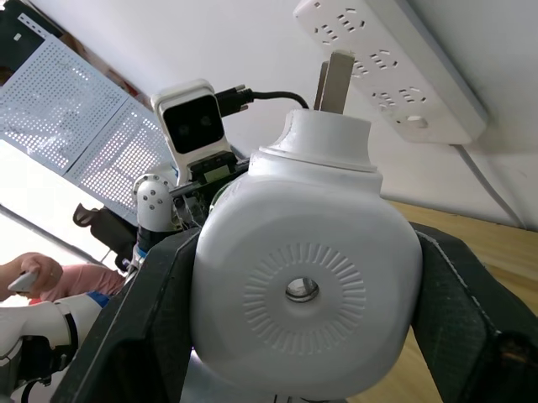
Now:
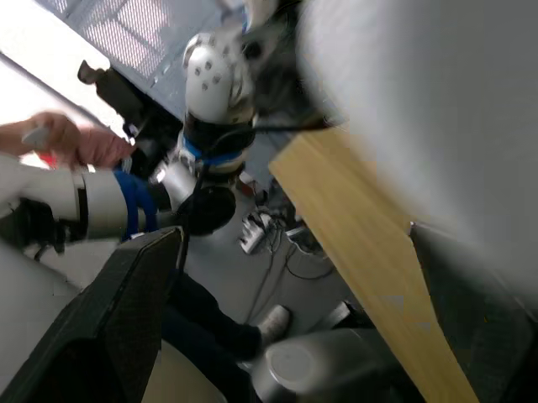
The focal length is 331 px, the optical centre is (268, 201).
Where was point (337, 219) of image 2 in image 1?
hidden
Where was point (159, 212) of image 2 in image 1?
hidden
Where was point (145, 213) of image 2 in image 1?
hidden
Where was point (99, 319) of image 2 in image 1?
on the gripper
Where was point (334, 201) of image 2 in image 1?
hidden
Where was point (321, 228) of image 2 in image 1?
hidden
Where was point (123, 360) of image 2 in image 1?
on the gripper
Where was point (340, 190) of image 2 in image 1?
hidden
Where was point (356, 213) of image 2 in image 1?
hidden
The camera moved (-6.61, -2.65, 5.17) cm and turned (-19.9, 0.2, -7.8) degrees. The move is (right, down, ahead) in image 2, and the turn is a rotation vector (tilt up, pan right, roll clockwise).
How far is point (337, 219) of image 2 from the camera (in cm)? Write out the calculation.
Match in image 1: hidden, so can't triangulate
Depth ≈ 52.5 cm
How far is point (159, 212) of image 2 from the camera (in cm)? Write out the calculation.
Match in image 1: hidden, so can't triangulate
Depth ≈ 32.7 cm
